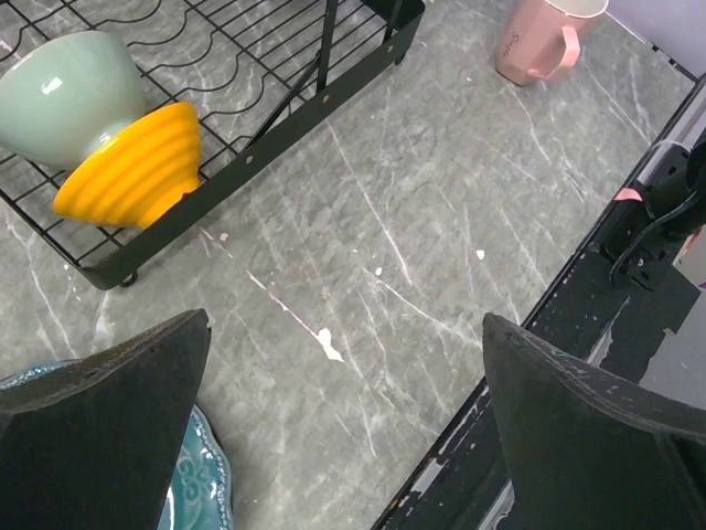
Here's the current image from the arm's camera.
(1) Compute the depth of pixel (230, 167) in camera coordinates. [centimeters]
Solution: 38.2 cm.
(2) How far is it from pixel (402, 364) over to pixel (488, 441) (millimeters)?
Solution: ~98 mm
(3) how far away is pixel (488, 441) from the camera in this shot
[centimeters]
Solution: 40.5 cm from the camera.
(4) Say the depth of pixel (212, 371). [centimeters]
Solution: That's 38.5 cm.
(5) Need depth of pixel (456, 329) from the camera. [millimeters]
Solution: It's roughly 437 mm from the lens.
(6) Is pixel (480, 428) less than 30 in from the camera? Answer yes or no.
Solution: yes
